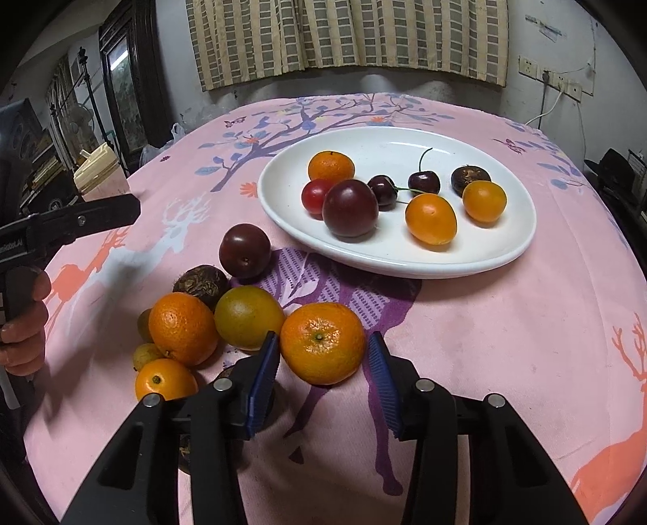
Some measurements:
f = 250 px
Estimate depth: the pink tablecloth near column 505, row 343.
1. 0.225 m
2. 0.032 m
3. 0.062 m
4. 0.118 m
4. 0.118 m
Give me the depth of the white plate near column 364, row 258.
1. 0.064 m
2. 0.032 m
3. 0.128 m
3. 0.128 m
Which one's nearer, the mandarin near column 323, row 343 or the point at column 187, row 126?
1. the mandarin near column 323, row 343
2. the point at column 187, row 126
1. the mandarin near column 323, row 343
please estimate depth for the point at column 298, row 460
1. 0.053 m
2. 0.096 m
2. 0.096 m
